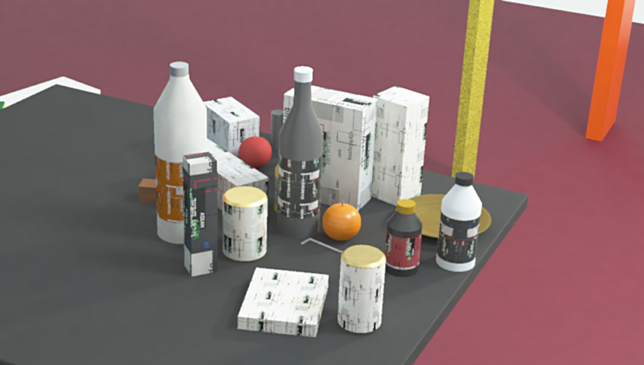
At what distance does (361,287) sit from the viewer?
1.567 m

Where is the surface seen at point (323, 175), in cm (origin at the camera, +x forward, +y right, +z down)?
(196.9, 0.2, -1.3)

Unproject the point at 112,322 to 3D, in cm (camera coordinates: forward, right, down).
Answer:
(161.1, -31.8, 21.2)

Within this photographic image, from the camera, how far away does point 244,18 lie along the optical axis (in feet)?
19.441

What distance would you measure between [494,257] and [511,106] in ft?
4.739

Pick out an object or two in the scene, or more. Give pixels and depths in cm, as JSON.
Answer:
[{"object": "bottle", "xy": [459, 225], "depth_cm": 175.0}, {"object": "box", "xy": [200, 213], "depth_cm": 169.6}]

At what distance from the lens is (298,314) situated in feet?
5.270

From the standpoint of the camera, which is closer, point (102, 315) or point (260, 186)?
point (102, 315)

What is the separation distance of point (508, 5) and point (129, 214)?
15.771ft

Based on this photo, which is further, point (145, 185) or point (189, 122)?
point (145, 185)

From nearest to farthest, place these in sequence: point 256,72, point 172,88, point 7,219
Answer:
point 172,88, point 7,219, point 256,72

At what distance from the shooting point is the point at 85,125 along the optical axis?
7.501 ft

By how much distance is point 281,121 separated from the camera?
217.9cm

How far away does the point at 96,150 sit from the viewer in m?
2.171

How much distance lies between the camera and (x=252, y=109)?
15.465 feet

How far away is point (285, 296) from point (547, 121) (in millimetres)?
3278

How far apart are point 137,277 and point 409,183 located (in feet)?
1.838

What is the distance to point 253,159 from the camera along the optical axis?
2.093 metres
